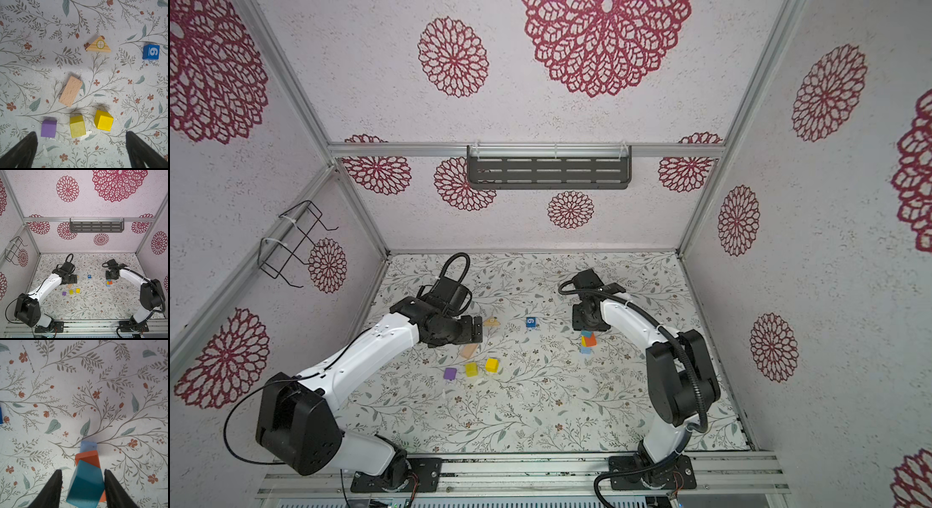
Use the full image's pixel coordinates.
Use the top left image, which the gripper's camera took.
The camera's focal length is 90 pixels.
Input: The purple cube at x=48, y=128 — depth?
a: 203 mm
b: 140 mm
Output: a: 203 mm
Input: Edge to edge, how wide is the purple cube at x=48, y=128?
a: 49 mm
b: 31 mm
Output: b: 31 mm
